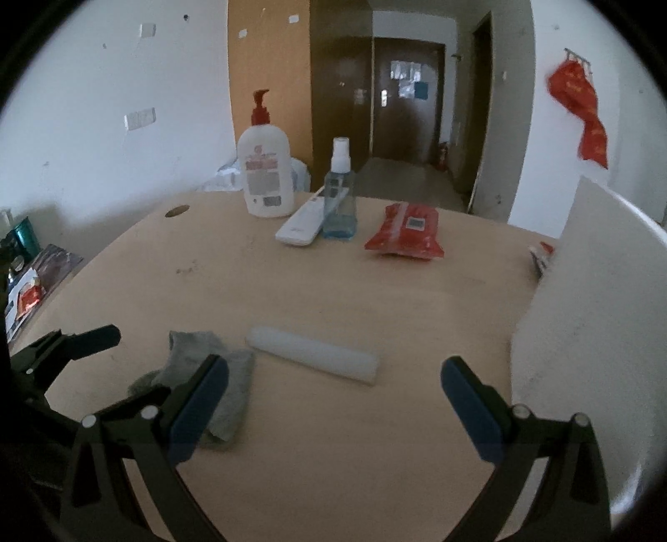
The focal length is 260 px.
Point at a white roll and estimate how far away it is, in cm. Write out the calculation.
Position in the image: (313, 360)
Edge pixels: (308, 368), (316, 339)
Span in the image = sqrt((316 - 308)^2 + (368 - 339)^2) = 30 px
Actual span: about 2.4 cm
Depth = focal length * actual span / span in the image = 260 * 2.4 / 30 = 20.8 cm
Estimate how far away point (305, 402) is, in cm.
16.6
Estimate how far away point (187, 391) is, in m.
0.075
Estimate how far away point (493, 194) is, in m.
1.495
